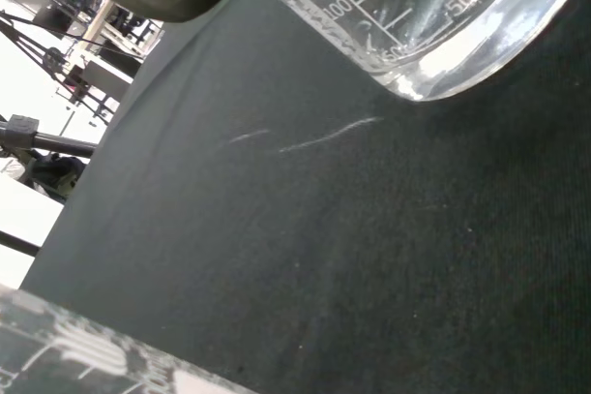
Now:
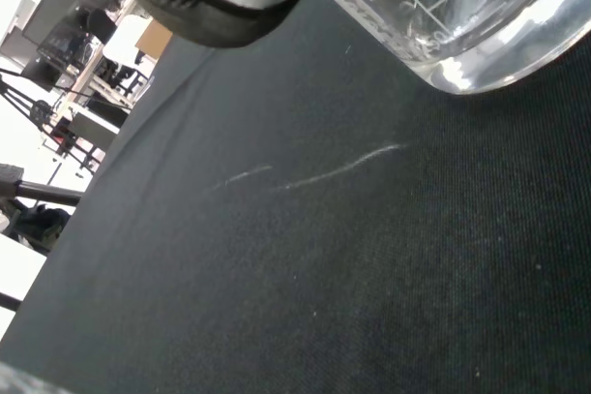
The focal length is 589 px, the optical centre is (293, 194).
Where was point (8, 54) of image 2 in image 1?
[19, 0]
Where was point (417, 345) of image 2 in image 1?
[373, 292]
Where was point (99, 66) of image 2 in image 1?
[110, 13]
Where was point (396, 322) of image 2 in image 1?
[359, 273]
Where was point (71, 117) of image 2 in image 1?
[83, 65]
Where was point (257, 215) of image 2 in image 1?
[254, 176]
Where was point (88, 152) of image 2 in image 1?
[101, 101]
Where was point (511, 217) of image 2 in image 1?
[455, 188]
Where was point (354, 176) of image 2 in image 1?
[337, 145]
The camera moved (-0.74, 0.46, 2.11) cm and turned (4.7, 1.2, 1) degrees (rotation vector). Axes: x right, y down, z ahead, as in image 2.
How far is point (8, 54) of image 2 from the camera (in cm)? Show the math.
In image 1: (19, 0)
Lens distortion: small
Corrected for the turn = (19, 0) rotated by (-4.7, -1.2, -1) degrees = (7, 55)
Parallax in x = 7 − 8 = -1 px, too small to triangulate
Depth ≈ 651.8 cm
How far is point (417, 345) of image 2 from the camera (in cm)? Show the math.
In image 1: (373, 292)
Lens distortion: small
Corrected for the turn = (373, 292) rotated by (-4.7, -1.2, -1) degrees = (364, 341)
Parallax in x = 364 − 417 = -53 px
Pixels from centre = 364 − 293 = 71 px
Depth = (focal length × move right − pixels from centre × move ahead) ÷ parallax = (589 × (-0.74) − 71 × 2.11) ÷ (-53) = (-435.86 − 149.81) ÷ (-53) = -585.67 ÷ (-53) = 11.1 cm
